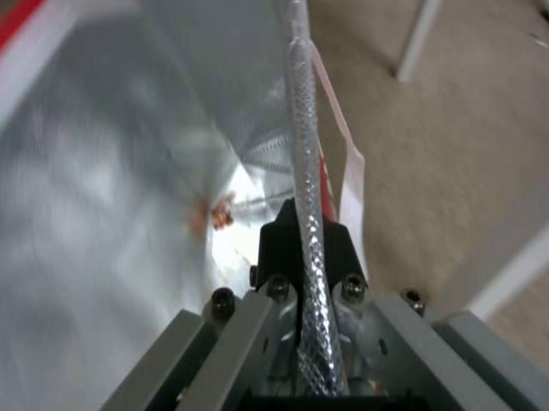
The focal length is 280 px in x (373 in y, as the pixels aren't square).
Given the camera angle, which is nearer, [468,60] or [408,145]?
[408,145]

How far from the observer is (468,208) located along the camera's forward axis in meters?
0.492

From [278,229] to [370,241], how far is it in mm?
352

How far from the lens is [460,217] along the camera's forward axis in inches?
18.84

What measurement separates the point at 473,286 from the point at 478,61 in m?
0.700

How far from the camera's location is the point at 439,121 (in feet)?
2.029

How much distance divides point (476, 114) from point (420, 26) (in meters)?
0.204

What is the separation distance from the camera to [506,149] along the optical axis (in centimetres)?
58.8

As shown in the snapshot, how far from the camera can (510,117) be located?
25.67 inches

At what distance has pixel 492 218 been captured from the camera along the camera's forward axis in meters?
0.486

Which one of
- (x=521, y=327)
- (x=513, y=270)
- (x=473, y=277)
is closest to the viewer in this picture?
(x=513, y=270)

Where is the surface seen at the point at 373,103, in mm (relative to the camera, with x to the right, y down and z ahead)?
(227, -181, 635)

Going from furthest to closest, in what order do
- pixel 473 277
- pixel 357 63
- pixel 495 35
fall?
pixel 495 35, pixel 357 63, pixel 473 277

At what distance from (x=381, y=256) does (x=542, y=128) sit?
1.798 feet

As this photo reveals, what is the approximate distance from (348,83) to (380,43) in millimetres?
208

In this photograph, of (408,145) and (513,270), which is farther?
(408,145)

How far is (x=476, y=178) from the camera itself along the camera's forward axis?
0.535 metres

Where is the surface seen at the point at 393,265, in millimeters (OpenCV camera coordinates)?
(180, 65, 420)

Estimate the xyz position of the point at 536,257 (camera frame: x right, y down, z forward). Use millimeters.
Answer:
(233, 33, 244)

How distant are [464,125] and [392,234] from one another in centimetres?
34.2

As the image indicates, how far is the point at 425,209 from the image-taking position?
19.00 inches

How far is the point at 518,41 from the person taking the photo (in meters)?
0.870
